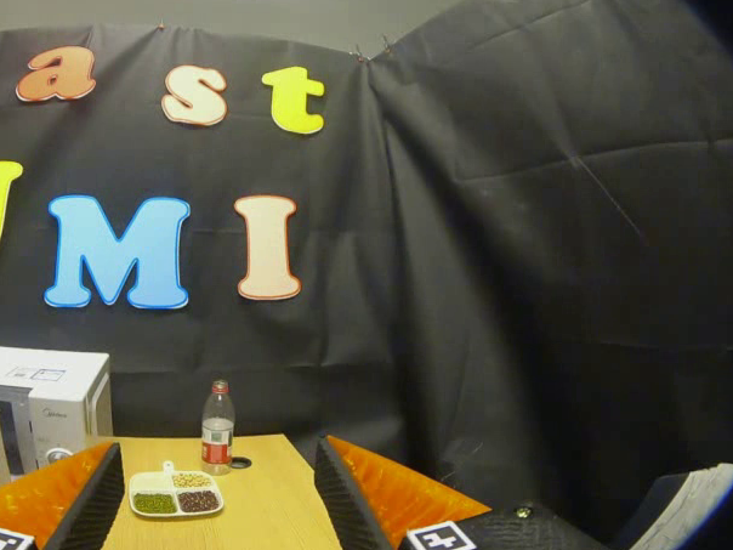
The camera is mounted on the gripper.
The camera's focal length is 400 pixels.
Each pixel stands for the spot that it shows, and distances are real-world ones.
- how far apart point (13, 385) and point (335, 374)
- around 723 millimeters
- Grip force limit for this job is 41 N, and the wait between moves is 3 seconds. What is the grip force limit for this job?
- The grip force limit is 41 N.
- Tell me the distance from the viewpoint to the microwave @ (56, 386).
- around 378 millimeters
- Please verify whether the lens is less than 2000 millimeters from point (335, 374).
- yep
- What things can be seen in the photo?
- Microwave, bottle, divided dish of beans or grains, table, wall letters, black curtain, gripper fingers
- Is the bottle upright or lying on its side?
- Standing upright
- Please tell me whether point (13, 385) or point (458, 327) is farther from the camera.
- point (458, 327)
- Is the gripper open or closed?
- The gripper is open.
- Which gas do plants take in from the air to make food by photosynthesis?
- Plants take in carbon dioxide for photosynthesis.
